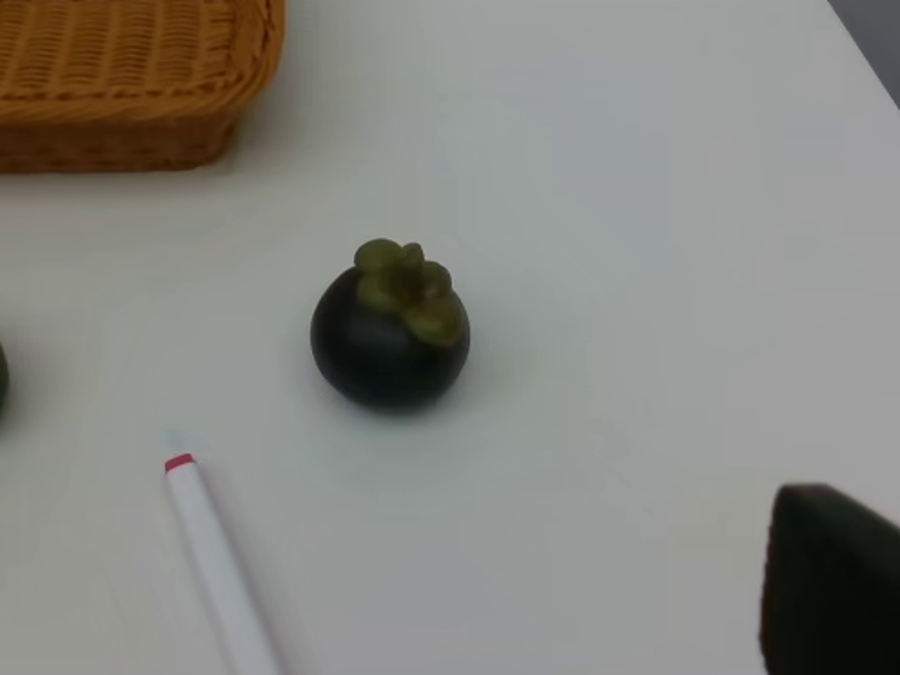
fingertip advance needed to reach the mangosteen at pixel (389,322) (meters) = 0.266
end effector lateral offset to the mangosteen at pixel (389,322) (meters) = 0.023 to the right
